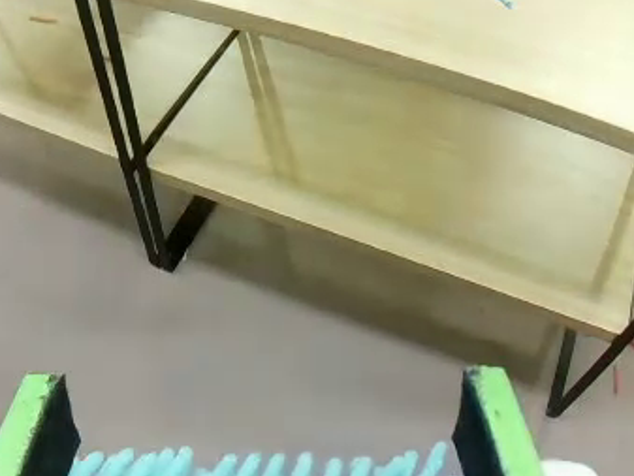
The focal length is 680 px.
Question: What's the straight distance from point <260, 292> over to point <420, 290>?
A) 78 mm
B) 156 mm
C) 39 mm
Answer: B) 156 mm

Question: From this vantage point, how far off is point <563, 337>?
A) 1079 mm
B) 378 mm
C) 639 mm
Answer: C) 639 mm

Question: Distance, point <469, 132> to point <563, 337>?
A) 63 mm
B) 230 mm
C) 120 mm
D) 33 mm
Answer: B) 230 mm

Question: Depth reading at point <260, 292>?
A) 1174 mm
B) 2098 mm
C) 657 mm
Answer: C) 657 mm

